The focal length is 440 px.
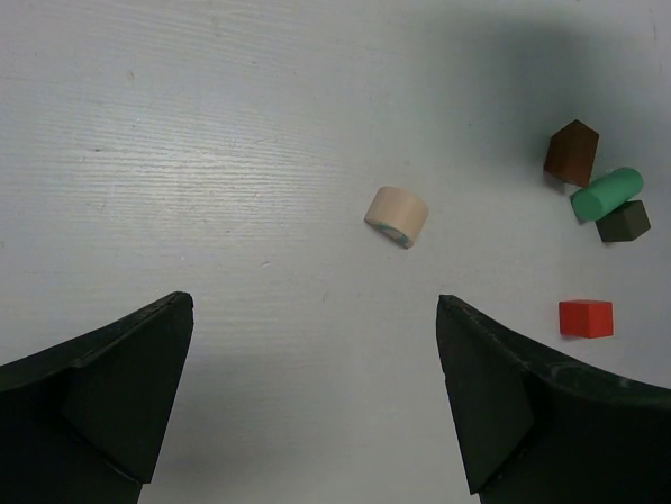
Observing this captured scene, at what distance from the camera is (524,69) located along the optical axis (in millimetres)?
391

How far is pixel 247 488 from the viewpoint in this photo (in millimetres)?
289

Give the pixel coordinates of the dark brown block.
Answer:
(571, 152)

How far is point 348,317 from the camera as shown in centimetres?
32.0

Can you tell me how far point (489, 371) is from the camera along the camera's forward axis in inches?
3.91

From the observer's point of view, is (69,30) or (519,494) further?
(69,30)

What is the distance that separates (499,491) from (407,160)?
278 mm

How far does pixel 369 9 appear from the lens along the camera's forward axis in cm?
33.4

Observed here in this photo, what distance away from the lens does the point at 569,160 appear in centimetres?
37.7

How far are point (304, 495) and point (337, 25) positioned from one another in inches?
13.27

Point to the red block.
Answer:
[586,317]

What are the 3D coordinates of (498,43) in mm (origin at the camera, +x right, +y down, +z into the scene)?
(141, -180, 381)

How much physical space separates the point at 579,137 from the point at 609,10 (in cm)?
16.1

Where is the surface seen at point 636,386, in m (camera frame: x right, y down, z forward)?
(0.049, 0.022, 0.072)

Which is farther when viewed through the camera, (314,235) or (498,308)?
(498,308)

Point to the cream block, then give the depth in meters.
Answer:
(397, 216), 0.316 meters

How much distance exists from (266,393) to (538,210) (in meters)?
0.278

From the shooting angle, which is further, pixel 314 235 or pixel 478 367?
pixel 314 235

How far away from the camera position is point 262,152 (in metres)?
0.300

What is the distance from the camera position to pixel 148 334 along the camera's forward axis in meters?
0.113
